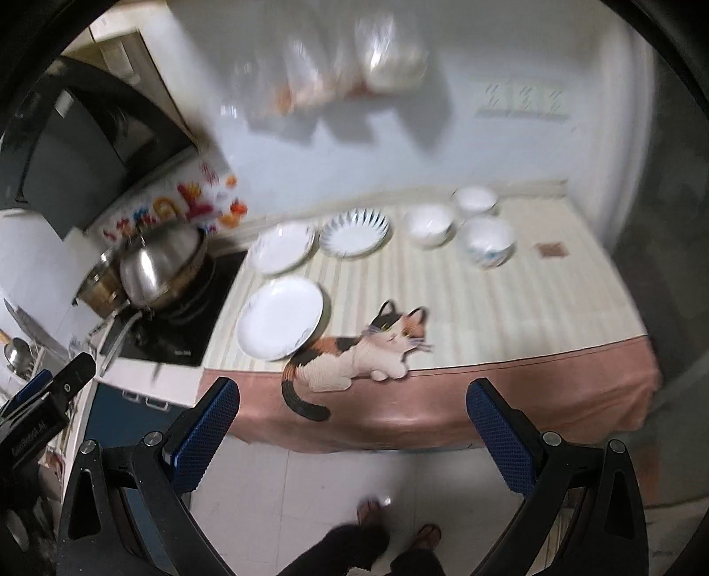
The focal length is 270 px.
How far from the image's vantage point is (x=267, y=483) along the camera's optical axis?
107.8 centimetres

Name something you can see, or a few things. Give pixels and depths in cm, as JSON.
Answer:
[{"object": "tabletop", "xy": [509, 319], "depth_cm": 45.5}]

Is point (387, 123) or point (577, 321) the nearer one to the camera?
point (577, 321)

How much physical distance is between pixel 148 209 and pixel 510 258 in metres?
1.164

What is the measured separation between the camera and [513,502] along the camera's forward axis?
2.496ft

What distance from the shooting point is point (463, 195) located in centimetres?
62.6

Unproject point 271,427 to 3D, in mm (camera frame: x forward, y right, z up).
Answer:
(495, -166, -254)

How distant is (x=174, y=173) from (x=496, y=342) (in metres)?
0.973

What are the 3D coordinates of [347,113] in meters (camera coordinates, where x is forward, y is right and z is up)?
(0.541, -0.014, 0.445)

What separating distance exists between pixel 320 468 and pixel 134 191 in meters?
1.325

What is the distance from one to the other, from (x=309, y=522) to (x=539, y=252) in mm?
1339

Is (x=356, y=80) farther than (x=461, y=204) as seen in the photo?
No

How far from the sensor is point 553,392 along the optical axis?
0.349 meters

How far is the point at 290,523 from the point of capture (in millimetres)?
936

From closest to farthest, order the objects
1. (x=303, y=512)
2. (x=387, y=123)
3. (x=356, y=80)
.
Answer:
(x=356, y=80)
(x=387, y=123)
(x=303, y=512)

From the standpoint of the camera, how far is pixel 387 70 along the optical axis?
0.338 m

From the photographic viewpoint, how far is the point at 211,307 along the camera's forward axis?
2.288ft

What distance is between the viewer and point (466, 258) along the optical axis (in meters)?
0.567
